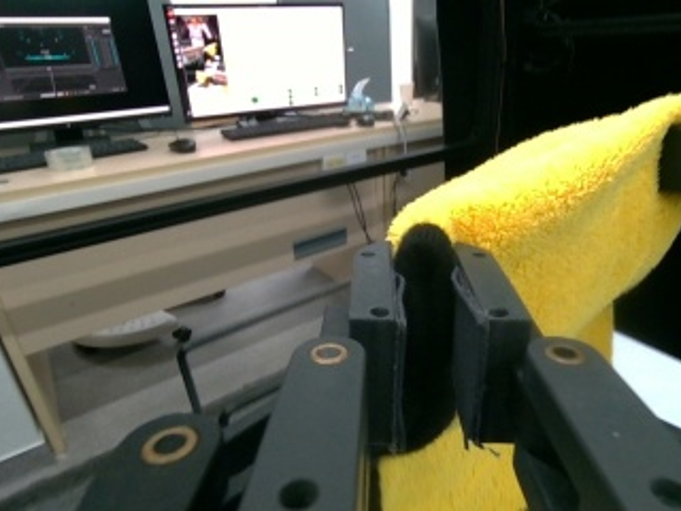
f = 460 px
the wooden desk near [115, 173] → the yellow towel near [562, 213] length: 126 centimeters
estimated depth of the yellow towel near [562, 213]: 13 centimeters
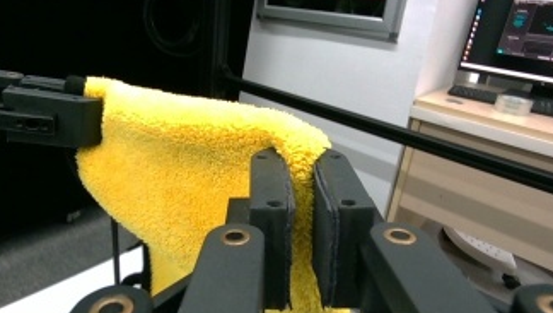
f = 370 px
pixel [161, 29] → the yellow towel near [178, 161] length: 139 centimeters
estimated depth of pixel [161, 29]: 139 centimeters
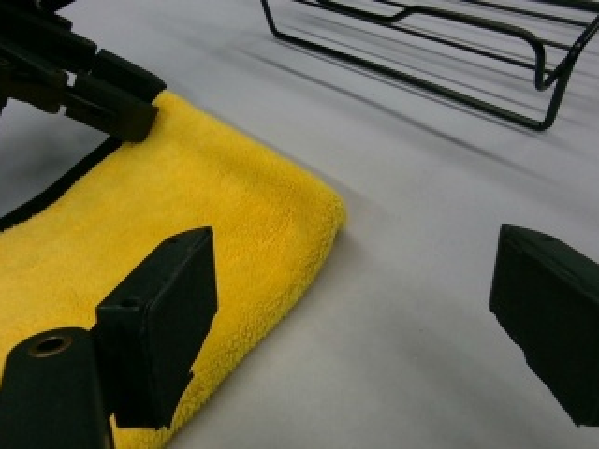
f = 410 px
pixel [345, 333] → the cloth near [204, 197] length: 9 centimeters
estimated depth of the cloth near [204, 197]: 20 centimeters
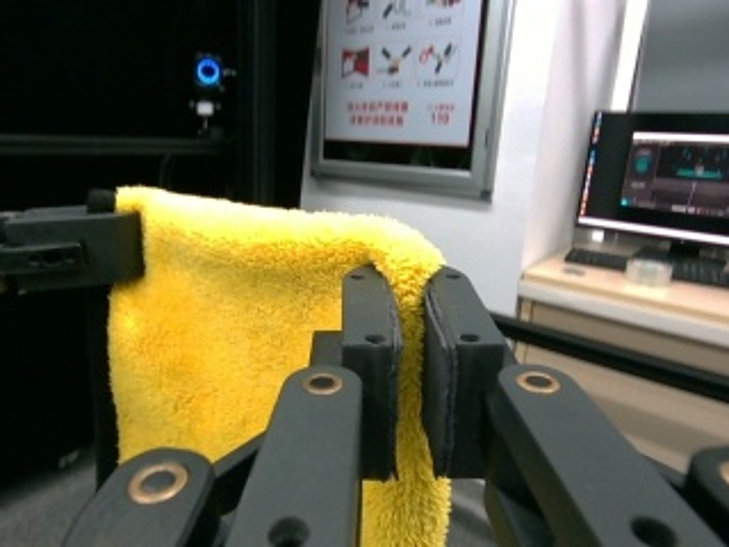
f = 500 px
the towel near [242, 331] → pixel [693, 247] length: 166 centimeters
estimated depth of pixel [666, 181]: 141 centimeters
